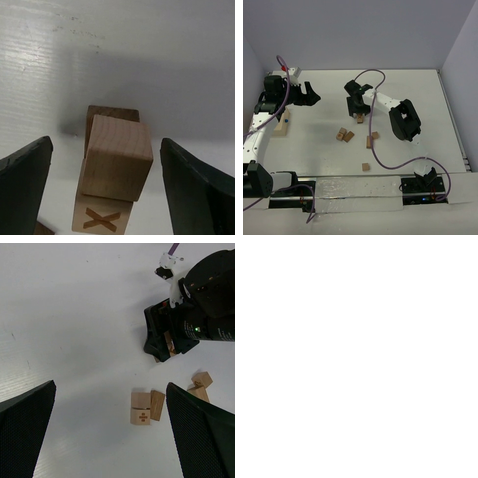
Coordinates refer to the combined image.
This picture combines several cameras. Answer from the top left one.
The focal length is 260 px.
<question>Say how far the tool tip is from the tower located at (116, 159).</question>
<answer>The Euclidean distance from the gripper fingertips to the tower located at (116, 159) is 0.035 m.</answer>
